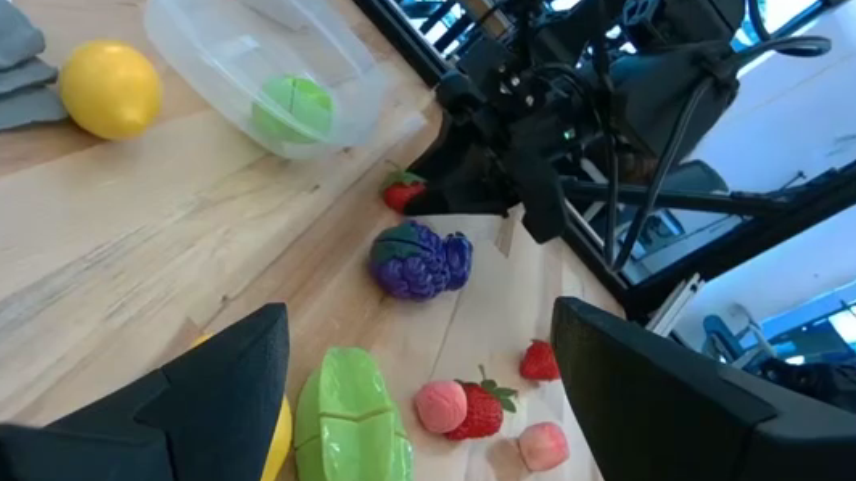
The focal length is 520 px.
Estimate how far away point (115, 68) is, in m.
0.231
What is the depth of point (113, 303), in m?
0.211
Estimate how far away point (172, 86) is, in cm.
31.7
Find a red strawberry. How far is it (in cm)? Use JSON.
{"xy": [488, 398], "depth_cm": 31.1}
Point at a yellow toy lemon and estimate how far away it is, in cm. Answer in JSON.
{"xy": [110, 82], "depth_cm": 23.0}
